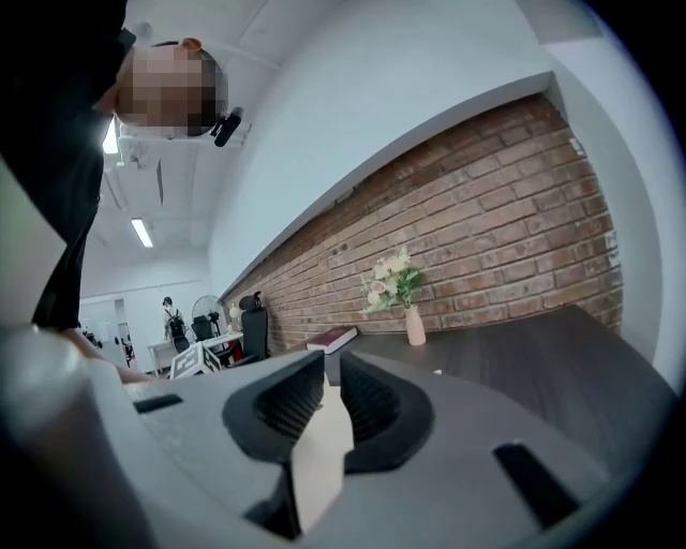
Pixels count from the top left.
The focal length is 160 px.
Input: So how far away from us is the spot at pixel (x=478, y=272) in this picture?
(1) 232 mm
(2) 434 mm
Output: 2
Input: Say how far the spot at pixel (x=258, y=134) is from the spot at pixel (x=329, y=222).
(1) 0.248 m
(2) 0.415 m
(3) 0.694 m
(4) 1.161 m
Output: 4
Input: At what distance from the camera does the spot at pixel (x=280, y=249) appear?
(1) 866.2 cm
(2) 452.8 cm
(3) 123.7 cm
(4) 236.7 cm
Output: 3
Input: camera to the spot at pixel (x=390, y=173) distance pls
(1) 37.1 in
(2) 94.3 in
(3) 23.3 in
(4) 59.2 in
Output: 3
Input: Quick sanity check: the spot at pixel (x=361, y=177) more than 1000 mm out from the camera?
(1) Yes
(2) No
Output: 2
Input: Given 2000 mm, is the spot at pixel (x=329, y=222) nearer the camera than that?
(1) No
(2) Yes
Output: 2
